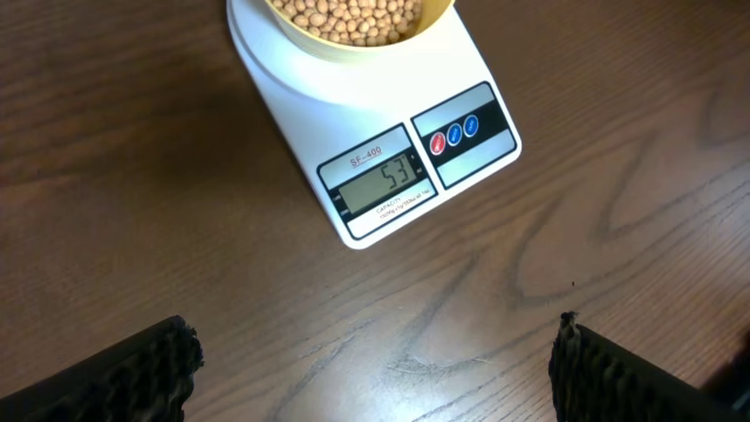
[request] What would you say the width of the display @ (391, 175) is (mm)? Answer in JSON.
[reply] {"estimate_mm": 19}
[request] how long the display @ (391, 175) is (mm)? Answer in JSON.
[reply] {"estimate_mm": 50}
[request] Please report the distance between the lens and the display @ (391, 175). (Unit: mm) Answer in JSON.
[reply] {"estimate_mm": 255}
